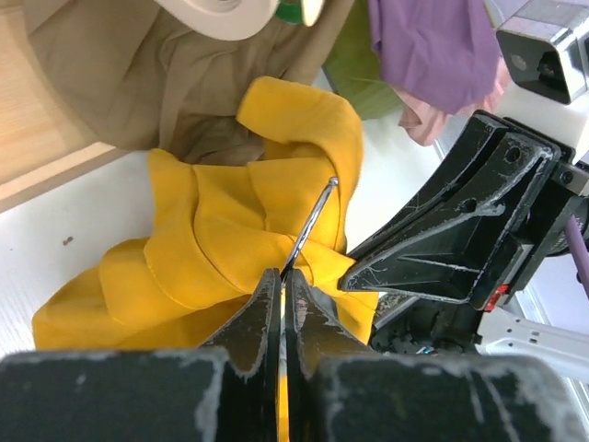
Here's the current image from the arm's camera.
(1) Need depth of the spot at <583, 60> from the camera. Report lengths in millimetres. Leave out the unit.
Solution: 186
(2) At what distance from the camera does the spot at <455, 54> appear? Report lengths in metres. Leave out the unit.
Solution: 0.56
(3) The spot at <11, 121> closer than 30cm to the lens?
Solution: no
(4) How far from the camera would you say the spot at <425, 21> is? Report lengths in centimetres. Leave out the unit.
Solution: 57
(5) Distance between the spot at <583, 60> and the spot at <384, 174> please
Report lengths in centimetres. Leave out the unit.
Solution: 53
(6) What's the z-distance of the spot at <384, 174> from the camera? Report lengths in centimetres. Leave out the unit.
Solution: 72
